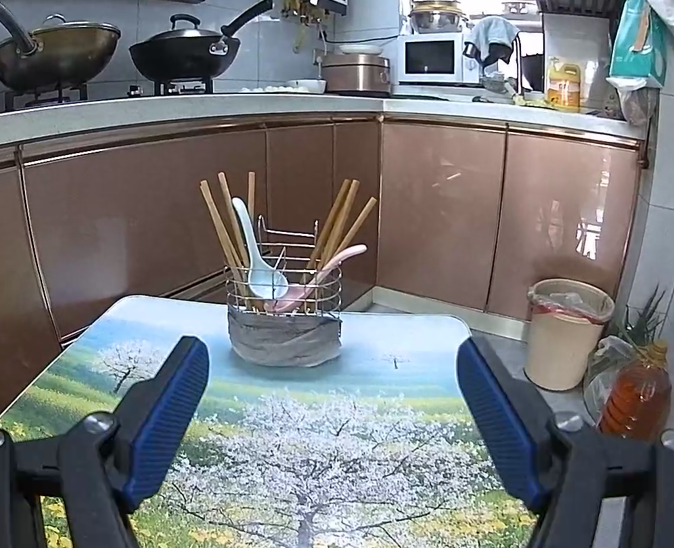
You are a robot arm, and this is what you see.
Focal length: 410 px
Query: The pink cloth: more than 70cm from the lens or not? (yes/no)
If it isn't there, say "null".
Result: null
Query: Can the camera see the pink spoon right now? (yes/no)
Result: yes
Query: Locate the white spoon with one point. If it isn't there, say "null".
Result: (255, 255)
